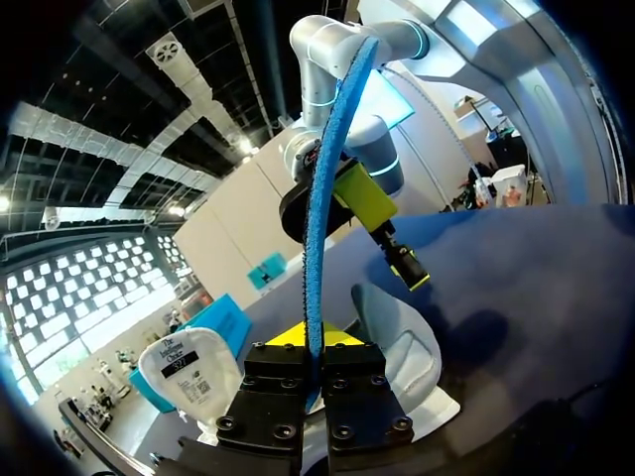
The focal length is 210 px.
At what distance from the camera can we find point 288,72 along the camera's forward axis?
13.731ft

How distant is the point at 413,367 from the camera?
9.8cm

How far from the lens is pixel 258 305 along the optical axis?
0.85m

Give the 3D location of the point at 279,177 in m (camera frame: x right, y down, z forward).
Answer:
(-0.379, -0.690, 2.097)

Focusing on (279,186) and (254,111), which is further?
(254,111)

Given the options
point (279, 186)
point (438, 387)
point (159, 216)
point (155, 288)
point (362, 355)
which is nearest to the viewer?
point (362, 355)

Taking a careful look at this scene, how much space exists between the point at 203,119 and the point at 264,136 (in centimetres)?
220.7

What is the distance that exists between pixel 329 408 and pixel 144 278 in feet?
26.06

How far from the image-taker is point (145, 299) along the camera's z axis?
501.8 cm

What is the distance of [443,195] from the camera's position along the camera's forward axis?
2092 millimetres

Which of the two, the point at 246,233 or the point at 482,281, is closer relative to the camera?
the point at 482,281

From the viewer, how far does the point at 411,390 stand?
0.09m

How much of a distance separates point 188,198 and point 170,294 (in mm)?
3378

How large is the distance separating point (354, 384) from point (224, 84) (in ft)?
18.90

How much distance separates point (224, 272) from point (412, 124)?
2.88m

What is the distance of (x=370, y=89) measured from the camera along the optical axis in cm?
143.7

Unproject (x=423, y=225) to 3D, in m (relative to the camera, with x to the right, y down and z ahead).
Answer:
(0.272, -0.044, 0.481)

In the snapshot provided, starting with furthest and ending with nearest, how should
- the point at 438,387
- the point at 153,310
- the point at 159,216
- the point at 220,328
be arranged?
1. the point at 159,216
2. the point at 153,310
3. the point at 220,328
4. the point at 438,387

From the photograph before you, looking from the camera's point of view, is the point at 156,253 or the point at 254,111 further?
the point at 156,253

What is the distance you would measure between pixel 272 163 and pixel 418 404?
7.400 ft

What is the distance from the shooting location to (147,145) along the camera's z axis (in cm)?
345.3

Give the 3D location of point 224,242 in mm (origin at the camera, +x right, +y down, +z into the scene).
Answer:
(-1074, -7, 2323)

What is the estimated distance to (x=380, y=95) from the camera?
142.2 cm
